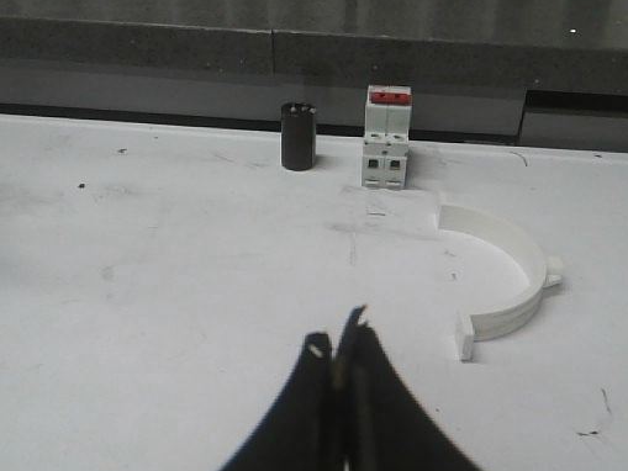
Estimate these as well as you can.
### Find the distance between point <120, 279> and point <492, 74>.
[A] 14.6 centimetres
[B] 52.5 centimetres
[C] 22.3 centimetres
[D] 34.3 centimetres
D

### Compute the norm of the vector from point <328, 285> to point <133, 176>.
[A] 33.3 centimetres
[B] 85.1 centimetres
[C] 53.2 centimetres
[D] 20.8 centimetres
D

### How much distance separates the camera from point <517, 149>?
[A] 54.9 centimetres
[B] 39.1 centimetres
A

